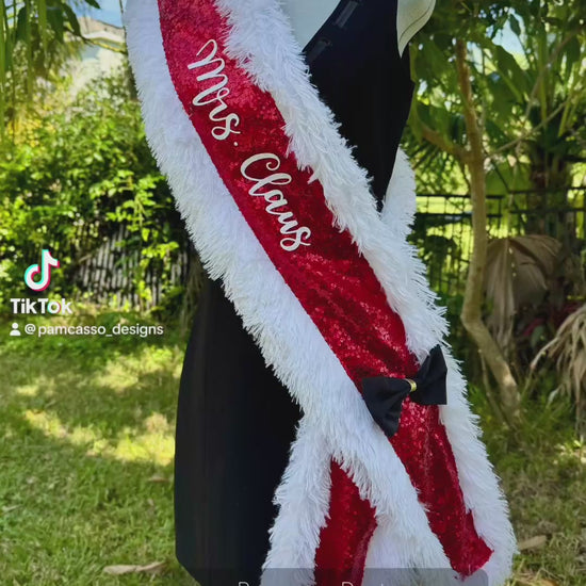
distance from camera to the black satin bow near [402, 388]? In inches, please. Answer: approx. 46.6 in
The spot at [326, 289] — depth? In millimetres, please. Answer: approx. 1190 mm
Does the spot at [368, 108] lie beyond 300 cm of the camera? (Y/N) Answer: N
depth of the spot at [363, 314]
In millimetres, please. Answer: approx. 1199 mm
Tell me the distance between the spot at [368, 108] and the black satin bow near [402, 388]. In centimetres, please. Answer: approx. 33.6 cm
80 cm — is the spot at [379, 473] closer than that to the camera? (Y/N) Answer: N
